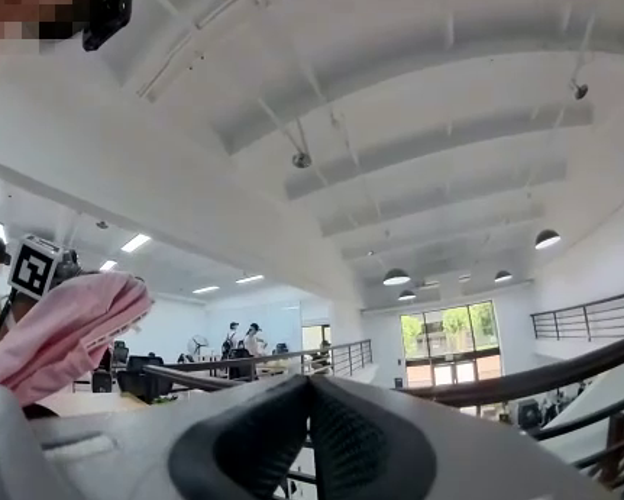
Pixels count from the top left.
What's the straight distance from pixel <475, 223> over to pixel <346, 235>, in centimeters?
around 333.8 cm

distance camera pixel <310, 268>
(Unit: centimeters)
around 472.1 cm

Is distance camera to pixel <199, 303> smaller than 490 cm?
nope

